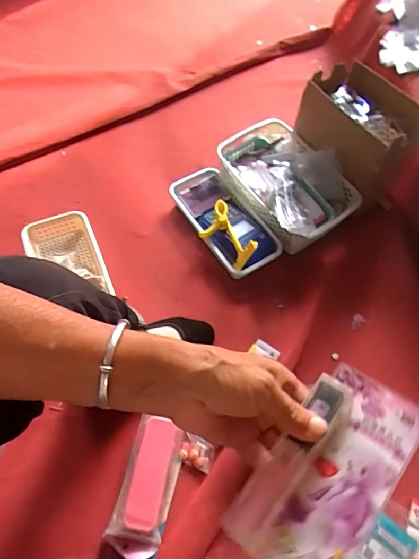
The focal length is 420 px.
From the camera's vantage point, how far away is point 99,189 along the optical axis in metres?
0.938

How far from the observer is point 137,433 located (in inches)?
27.50

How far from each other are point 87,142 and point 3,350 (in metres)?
0.850

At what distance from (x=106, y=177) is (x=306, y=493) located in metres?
0.812

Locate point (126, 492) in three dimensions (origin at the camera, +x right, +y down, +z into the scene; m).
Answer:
(-0.128, 0.327, 0.652)

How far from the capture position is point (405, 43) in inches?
39.95

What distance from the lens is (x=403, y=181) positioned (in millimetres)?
915

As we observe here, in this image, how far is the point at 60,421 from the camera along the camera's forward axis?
0.716 meters

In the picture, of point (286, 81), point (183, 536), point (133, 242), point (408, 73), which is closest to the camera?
point (183, 536)

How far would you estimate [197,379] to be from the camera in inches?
11.04

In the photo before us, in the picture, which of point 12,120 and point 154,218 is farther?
point 12,120

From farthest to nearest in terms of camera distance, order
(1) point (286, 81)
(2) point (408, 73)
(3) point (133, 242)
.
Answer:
(1) point (286, 81) > (2) point (408, 73) > (3) point (133, 242)

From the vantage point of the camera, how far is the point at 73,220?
86.8 centimetres

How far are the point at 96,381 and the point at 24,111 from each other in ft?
3.201

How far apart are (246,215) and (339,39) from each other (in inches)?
31.23

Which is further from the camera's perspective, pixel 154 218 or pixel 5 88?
pixel 5 88

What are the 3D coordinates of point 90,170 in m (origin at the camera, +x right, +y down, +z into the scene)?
(-0.273, -0.252, 0.956)

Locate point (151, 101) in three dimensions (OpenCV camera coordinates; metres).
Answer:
(-0.165, -0.509, 1.179)

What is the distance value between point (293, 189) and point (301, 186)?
22 mm

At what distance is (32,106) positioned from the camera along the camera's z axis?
1043 mm

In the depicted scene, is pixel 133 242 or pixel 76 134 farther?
pixel 76 134

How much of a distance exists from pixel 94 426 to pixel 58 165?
1.965 feet

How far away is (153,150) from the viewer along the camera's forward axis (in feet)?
3.266
